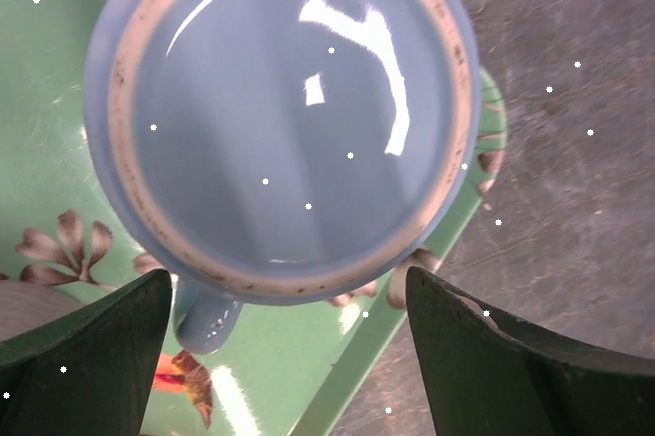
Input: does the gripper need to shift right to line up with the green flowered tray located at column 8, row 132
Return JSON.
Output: {"answer": false}
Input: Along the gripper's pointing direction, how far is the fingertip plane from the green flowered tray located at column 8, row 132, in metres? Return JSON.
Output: {"answer_m": 0.052}
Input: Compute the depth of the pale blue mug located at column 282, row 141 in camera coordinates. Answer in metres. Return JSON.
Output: {"answer_m": 0.103}
